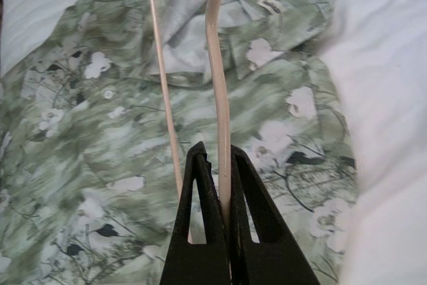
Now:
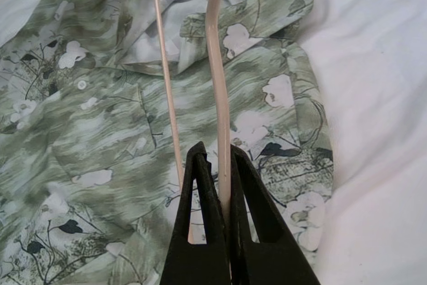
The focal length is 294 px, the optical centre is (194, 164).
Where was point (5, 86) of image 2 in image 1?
[32, 95]
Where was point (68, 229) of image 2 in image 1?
[105, 233]
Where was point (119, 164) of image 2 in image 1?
[150, 171]
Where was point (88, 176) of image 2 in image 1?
[122, 183]
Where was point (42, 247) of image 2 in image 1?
[81, 250]
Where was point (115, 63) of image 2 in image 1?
[141, 73]
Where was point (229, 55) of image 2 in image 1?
[252, 68]
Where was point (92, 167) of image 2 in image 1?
[124, 174]
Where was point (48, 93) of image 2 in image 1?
[76, 102]
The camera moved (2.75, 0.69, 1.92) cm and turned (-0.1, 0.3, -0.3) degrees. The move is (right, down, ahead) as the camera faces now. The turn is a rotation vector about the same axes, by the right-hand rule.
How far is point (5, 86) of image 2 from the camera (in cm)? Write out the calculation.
Same point in image 1: (32, 95)
Lens distortion: small
With the camera's turn undone = (32, 95) rotated by (0.1, -0.3, 0.3) degrees = (30, 93)
Shift in x = 30 - 5 = 25 px
Pixels from centre = 30 - 194 = -164 px
Depth = (focal length * move right - pixels from centre * move ahead) / shift = (294 * 2.75 - (-164) * 1.92) / 25 = (808.5 - (-314.88)) / 25 = 1123.38 / 25 = 44.9 cm
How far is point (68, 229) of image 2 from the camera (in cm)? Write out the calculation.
Same point in image 1: (105, 233)
Lens distortion: small
With the camera's turn undone = (105, 233) rotated by (0.1, -0.3, 0.3) degrees = (103, 232)
Shift in x = 103 - 68 = 35 px
Pixels from centre = 103 - 194 = -91 px
Depth = (focal length * move right - pixels from centre * move ahead) / shift = (294 * 2.75 - (-91) * 1.92) / 35 = (808.5 - (-174.72)) / 35 = 983.22 / 35 = 28.1 cm
